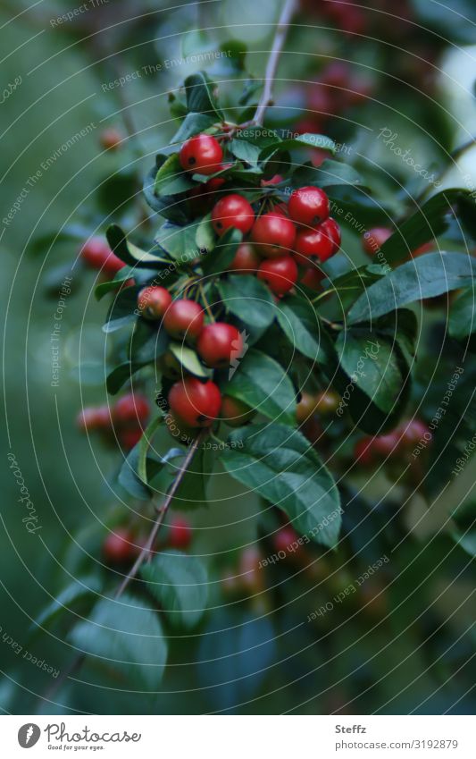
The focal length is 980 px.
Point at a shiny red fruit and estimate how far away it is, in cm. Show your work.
Location: (195, 402)
Edges: (170, 392), (219, 411)
Size in pixels = sqrt((219 - 170)**2 + (411 - 392)**2) = 53 px
Actual size ~ 1.4 cm
Depth = focal length * actual size / size in pixels = 980 * 1.4 / 53 = 25.9 cm
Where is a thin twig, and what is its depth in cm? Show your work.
Location: (161, 514)
Edges: (118, 596), (204, 430)
Size in pixels = sqrt((204 - 118)**2 + (596 - 430)**2) = 187 px
Actual size ~ 5.8 cm
Depth = focal length * actual size / size in pixels = 980 * 5.8 / 187 = 30.4 cm
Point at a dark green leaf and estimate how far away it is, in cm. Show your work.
Location: (287, 477)
Edges: (238, 429), (338, 529)
Size in pixels = sqrt((338 - 238)**2 + (529 - 429)**2) = 141 px
Actual size ~ 3.9 cm
Depth = focal length * actual size / size in pixels = 980 * 3.9 / 141 = 27.1 cm
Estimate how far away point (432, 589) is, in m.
0.342
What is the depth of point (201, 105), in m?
0.288
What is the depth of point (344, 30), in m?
0.383
